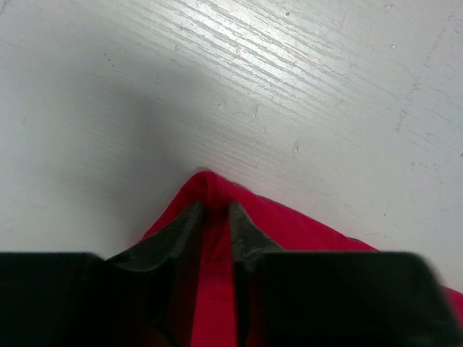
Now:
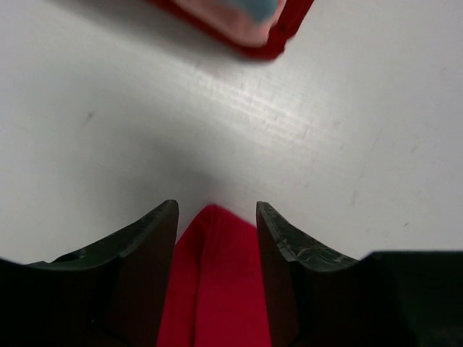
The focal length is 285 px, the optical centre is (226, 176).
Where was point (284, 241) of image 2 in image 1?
on the gripper
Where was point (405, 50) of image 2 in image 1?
out of view
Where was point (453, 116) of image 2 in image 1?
out of view
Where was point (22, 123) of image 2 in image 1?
out of view
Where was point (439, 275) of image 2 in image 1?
on the gripper
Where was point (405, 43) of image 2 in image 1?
out of view
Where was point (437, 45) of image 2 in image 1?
out of view
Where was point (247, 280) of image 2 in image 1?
hidden
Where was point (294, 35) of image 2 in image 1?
out of view
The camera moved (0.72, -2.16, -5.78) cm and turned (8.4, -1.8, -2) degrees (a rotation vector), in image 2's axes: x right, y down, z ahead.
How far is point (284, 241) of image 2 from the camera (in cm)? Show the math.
In image 1: it moves with the camera, so can't triangulate
Estimated depth ≈ 9.1 cm
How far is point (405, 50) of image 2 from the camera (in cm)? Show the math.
In image 1: out of view, so can't triangulate
Estimated depth ≈ 20.2 cm
